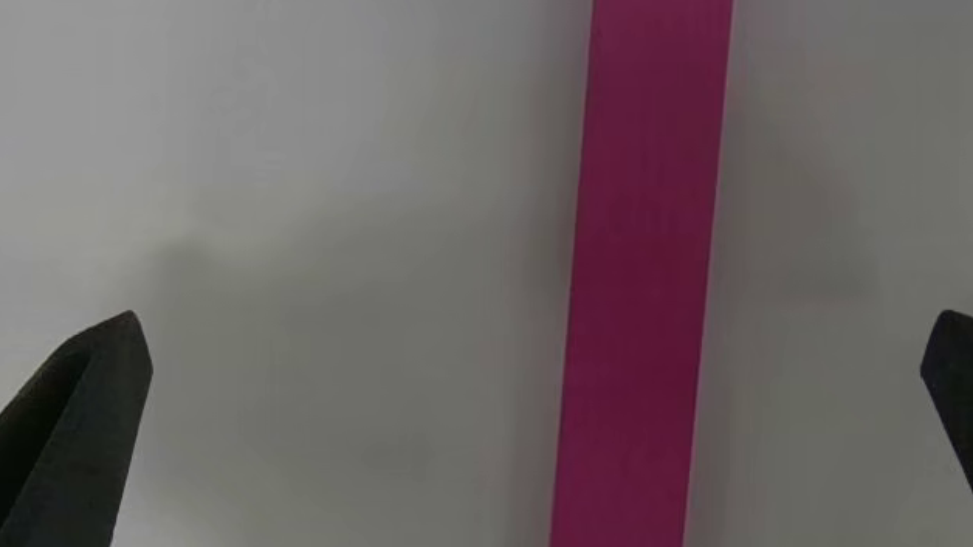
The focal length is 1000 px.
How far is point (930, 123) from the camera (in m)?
0.140
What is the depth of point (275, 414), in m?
0.152
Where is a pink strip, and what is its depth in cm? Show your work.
Location: (642, 258)
Opposite edges: (571, 263), (709, 274)
Size in the image = √((709 - 571)² + (274 - 263)²) = 138 px
Physical size ≈ 1.8 cm
Distance = focal length · physical size / size in the image = 1000 · 1.8 / 138 = 13.0 cm
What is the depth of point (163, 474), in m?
0.154
